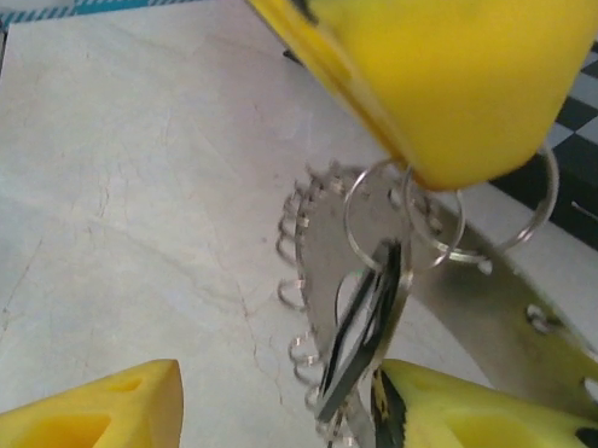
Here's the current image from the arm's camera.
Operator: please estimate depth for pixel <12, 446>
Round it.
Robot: approximately 6 centimeters
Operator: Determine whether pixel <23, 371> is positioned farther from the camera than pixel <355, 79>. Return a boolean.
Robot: true
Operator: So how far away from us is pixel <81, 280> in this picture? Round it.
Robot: approximately 27 centimeters
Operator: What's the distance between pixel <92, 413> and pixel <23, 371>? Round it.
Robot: approximately 20 centimeters
